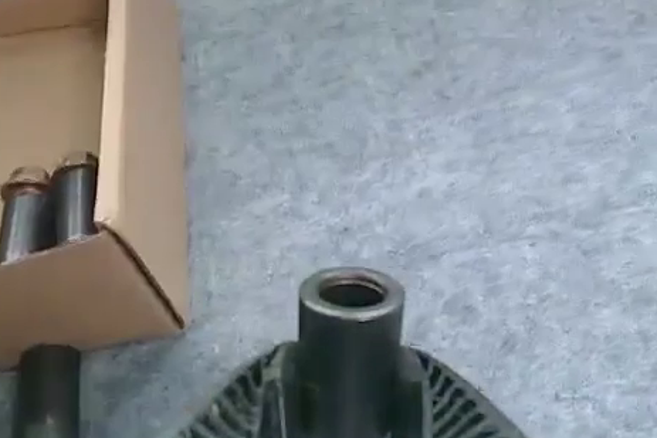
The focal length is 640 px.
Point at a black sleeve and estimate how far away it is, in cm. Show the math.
Location: (351, 330)
Edge pixels: (281, 372), (419, 372)
Span in pixels = 419 - 281 = 138 px
Actual span ≈ 2.5 cm
Distance from the camera = focal length · actual span / span in pixels = 640 · 2.5 / 138 = 11.6 cm
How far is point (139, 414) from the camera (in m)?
0.211
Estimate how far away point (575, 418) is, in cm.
20.6
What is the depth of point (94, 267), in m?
0.178
